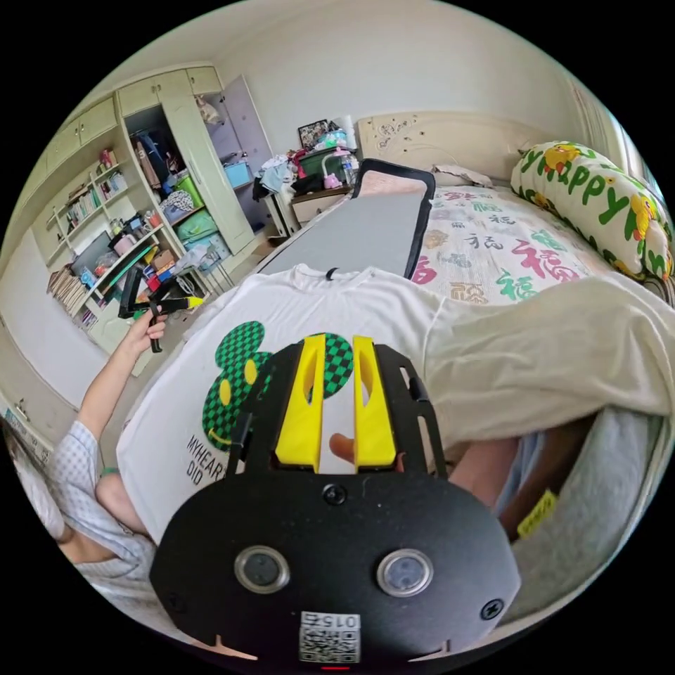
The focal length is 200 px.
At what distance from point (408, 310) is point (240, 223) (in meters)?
2.368

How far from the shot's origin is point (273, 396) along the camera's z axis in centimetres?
7.9

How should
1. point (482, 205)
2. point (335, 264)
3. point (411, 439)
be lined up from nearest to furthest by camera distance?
point (411, 439) → point (335, 264) → point (482, 205)

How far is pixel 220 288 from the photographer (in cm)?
179.6

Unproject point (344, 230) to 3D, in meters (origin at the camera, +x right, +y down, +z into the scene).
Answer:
(0.017, -0.396, 0.638)

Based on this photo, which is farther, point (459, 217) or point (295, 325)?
point (459, 217)

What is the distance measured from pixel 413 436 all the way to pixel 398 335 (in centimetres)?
22.6

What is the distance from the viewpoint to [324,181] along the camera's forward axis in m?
1.282

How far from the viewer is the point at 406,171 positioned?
89.6cm

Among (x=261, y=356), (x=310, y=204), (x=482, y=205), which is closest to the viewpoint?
(x=261, y=356)

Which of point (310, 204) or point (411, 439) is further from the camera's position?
point (310, 204)

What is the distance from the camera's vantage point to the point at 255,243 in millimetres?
2116

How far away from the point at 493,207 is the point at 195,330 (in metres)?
1.230

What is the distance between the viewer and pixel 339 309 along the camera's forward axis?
347 mm

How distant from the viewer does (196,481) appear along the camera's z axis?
202 millimetres

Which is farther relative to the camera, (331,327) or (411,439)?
(331,327)

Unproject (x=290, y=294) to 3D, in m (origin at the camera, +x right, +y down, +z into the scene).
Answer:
(-0.107, -0.107, 0.423)

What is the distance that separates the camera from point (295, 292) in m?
0.422

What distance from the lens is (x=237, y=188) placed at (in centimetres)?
173.7

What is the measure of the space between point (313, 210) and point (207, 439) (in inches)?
66.26

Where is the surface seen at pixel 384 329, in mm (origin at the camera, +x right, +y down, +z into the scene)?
(67, -20, 293)

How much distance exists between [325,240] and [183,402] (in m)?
0.609

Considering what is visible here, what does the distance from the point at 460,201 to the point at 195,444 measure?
1.239m
